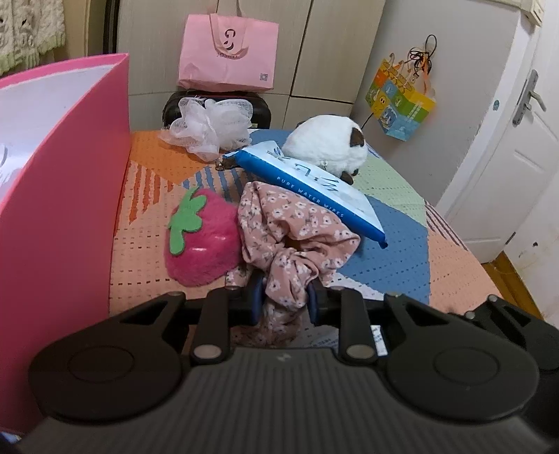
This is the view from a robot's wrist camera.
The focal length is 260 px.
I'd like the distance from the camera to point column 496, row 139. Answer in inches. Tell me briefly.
Looks like 23.9 inches.

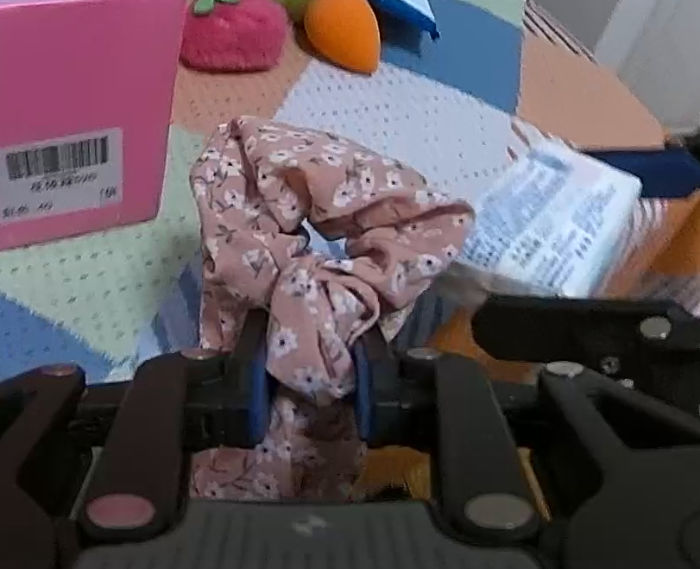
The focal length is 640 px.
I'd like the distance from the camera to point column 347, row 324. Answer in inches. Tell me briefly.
Looks like 5.1 inches.

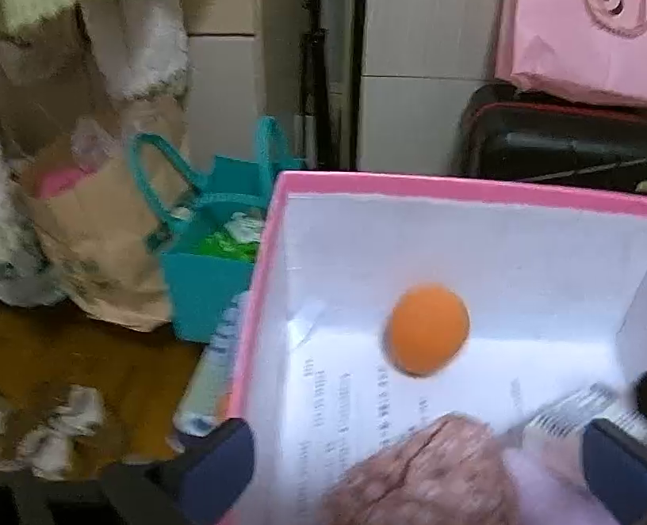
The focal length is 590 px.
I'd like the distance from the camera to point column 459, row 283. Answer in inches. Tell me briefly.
Looks like 12.1 inches.

